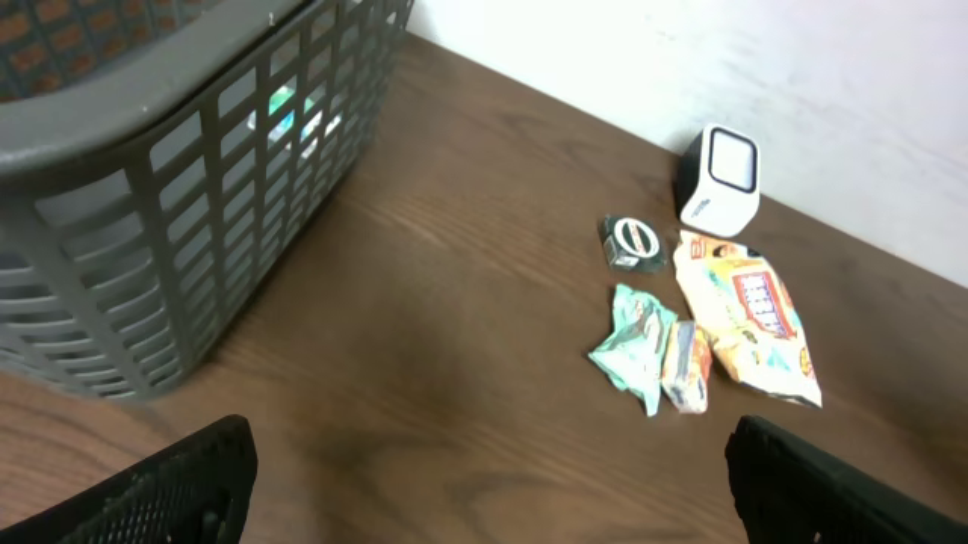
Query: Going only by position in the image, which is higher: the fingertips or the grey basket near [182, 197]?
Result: the grey basket near [182, 197]
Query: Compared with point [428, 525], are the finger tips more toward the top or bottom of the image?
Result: top
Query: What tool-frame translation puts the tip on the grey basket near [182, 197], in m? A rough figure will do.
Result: left by 0.12 m, up by 0.01 m, forward by 0.12 m
